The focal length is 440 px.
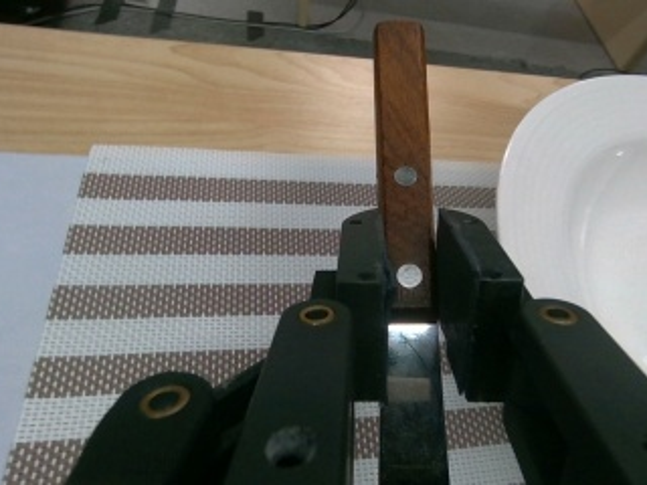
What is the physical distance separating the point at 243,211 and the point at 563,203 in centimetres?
11.6

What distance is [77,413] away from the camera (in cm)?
12.6

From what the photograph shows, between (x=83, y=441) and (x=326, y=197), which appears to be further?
(x=326, y=197)

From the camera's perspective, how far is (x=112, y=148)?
0.175 m

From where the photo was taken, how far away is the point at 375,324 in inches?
2.96

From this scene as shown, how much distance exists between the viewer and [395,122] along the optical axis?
105 mm

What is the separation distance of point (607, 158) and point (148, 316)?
0.182 m

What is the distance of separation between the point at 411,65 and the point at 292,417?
0.093 metres

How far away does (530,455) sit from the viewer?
6.6cm

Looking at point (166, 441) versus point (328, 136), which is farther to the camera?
point (328, 136)

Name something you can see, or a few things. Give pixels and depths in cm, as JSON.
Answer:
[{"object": "wooden-handled knife", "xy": [401, 152], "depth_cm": 10.2}]

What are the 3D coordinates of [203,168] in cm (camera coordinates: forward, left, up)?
(17.5, 4.6, 2.9)

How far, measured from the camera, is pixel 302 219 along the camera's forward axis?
6.62 inches

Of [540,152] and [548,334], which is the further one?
[540,152]

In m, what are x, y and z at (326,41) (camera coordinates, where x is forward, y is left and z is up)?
(1.333, -0.011, 0.611)

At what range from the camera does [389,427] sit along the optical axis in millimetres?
84

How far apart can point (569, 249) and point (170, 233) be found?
137 millimetres

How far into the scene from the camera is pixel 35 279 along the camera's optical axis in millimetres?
145
